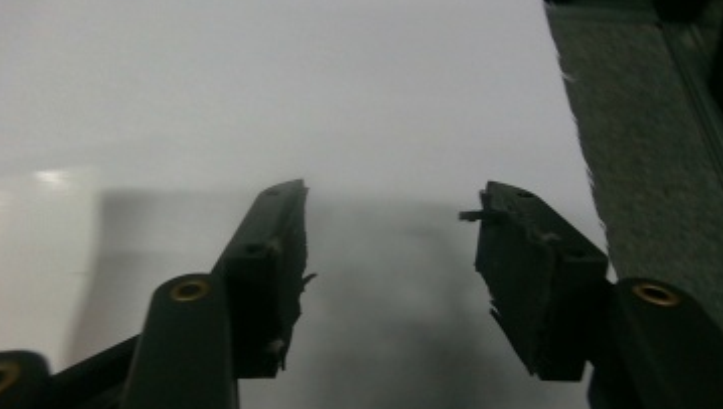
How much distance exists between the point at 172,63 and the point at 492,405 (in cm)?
16.1

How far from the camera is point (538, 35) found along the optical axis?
18.4cm

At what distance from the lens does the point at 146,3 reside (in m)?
0.187

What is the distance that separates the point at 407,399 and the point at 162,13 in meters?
0.179

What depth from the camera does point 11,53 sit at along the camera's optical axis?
16.9 centimetres

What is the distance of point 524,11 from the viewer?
192mm

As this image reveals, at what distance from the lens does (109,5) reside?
185 millimetres

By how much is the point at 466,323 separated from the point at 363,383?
3.3 cm

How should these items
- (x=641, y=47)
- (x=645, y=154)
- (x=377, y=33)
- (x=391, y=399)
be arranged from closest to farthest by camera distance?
(x=391, y=399)
(x=377, y=33)
(x=645, y=154)
(x=641, y=47)

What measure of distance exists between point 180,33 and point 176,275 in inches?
4.24

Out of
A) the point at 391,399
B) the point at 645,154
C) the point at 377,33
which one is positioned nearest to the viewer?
the point at 391,399

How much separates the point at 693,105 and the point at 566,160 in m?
1.131

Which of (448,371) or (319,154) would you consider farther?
(319,154)

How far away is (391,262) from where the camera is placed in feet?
0.425

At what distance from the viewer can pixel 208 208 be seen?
0.136 m

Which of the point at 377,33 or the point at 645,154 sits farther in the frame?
the point at 645,154

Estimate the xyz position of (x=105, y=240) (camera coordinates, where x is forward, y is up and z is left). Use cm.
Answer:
(12.9, -1.1, 7.7)

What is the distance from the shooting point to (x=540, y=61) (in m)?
0.176

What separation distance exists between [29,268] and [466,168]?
0.138 m

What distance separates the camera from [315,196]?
0.460ft

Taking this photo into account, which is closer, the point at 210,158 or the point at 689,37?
the point at 210,158

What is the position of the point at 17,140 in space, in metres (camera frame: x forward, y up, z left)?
(0.147, 0.022, 0.120)

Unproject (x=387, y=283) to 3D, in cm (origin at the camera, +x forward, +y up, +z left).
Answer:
(12.7, -2.3, -0.7)
